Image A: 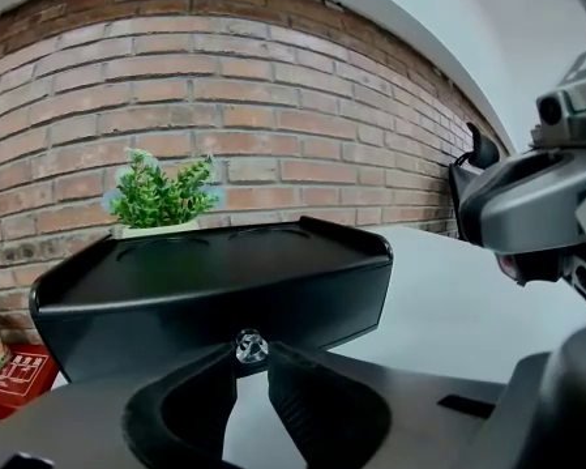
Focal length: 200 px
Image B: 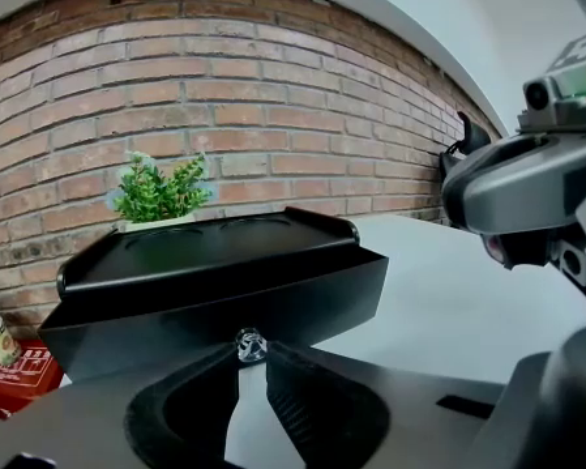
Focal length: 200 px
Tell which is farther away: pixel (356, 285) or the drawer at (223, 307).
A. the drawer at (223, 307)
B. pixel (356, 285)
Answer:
B.
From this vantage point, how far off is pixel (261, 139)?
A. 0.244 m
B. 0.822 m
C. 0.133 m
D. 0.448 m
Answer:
D.
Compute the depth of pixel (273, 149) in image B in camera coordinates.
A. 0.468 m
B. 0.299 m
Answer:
A.
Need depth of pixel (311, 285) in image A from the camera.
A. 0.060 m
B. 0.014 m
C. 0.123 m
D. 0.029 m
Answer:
C.
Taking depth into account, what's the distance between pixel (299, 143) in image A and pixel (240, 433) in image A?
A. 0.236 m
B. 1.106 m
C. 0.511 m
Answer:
C.
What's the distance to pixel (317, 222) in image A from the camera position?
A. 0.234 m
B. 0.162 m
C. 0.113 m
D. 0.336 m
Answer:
A.
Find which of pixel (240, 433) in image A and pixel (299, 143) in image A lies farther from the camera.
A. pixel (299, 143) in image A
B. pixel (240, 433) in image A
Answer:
A.
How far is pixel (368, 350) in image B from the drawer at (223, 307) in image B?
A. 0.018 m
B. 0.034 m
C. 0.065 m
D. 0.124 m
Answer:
D.
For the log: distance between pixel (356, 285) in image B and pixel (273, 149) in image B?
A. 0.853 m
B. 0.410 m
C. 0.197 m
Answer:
B.
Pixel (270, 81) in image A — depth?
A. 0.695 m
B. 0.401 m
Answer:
B.
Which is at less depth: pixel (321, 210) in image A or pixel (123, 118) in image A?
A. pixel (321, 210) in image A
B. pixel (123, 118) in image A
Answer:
B.
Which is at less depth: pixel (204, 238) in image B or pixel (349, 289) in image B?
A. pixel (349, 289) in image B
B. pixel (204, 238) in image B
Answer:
A.
